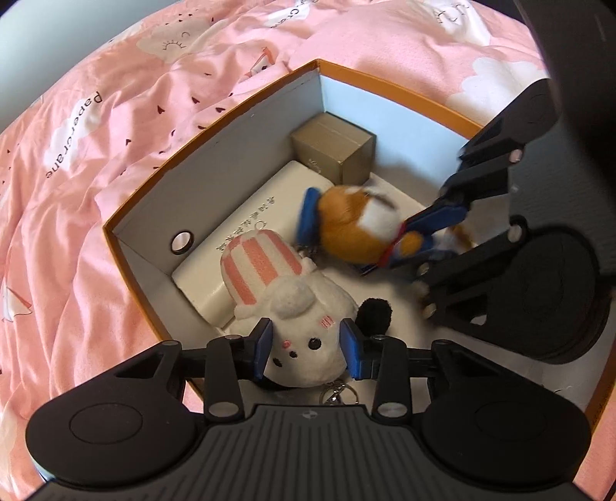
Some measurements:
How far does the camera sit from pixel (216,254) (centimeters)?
approximately 23.0cm
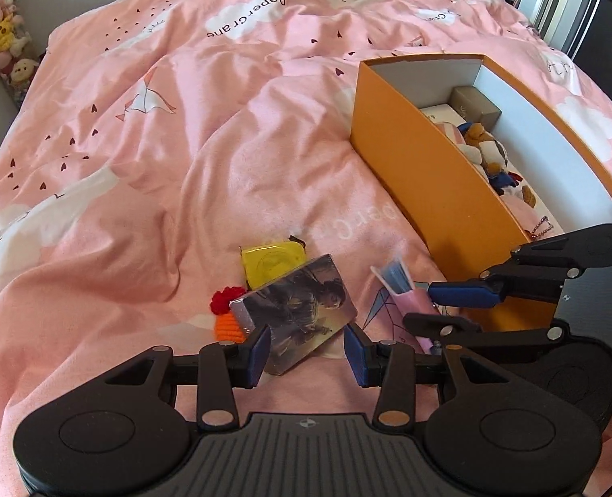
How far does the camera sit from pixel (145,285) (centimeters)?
approximately 22.9cm
